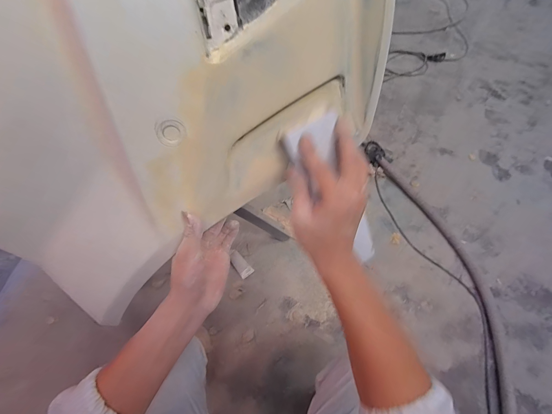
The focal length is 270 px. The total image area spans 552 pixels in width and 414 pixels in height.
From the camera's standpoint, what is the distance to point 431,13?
7.111ft

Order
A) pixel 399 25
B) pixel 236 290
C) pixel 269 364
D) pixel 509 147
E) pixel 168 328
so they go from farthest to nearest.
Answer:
pixel 399 25 > pixel 509 147 > pixel 236 290 > pixel 269 364 > pixel 168 328

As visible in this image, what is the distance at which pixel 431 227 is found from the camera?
1.09m

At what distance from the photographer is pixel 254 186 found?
1.133ft

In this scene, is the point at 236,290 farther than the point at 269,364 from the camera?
Yes

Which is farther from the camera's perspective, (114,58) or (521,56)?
(521,56)

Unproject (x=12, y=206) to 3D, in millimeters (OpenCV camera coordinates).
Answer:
(-290, -1, 299)

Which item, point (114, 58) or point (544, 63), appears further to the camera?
point (544, 63)

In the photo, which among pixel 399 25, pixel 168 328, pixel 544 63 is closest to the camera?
pixel 168 328

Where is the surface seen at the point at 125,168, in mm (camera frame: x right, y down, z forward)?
(-154, -39, 278)

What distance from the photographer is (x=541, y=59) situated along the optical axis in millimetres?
1722

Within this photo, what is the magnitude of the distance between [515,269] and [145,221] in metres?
1.23

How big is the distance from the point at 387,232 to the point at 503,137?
86.0 cm

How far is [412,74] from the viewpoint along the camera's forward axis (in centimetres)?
166.9

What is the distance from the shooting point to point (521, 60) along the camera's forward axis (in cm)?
172.7

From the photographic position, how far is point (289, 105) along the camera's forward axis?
1.012 ft

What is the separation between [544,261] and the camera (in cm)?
97.6

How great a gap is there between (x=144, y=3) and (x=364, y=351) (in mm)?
380

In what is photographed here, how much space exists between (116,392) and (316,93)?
0.41m

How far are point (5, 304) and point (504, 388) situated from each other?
1.62m

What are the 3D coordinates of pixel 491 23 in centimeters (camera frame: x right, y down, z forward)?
(160.7, -137.6, 203.5)

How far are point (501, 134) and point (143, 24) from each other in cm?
170.1

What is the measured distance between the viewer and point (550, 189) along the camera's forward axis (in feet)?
3.89
